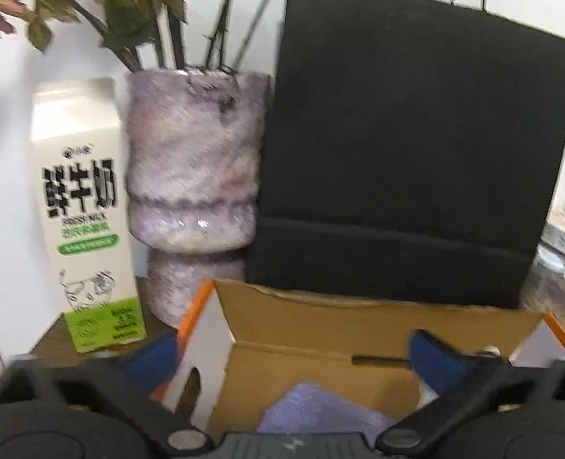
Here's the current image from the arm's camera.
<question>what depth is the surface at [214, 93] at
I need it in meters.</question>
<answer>0.249</answer>
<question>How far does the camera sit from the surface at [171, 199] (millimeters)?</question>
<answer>272</answer>
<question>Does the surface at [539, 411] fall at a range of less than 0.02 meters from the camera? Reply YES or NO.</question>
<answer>NO.</answer>
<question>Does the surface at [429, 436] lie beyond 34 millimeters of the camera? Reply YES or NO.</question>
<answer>YES.</answer>
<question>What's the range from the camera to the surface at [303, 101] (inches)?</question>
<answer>10.3</answer>
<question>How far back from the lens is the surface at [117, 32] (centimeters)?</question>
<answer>23.4</answer>
